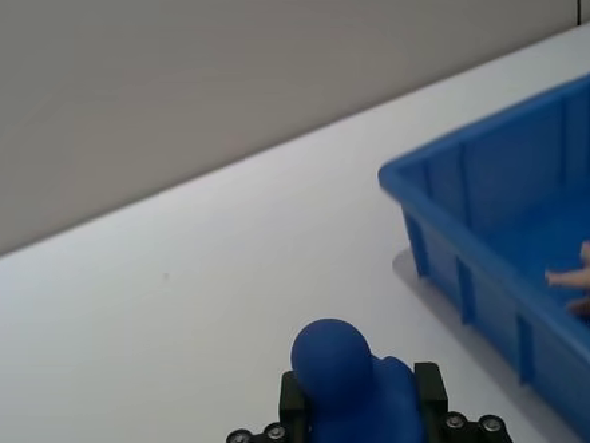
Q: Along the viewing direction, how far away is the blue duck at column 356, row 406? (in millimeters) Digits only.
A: 153
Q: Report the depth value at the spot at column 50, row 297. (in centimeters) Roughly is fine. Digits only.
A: 38
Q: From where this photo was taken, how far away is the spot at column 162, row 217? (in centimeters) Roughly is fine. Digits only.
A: 43
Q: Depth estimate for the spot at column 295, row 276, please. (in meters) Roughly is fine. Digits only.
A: 0.34
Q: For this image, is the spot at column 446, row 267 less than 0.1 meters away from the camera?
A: No
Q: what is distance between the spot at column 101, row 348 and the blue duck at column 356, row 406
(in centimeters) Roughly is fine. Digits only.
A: 22
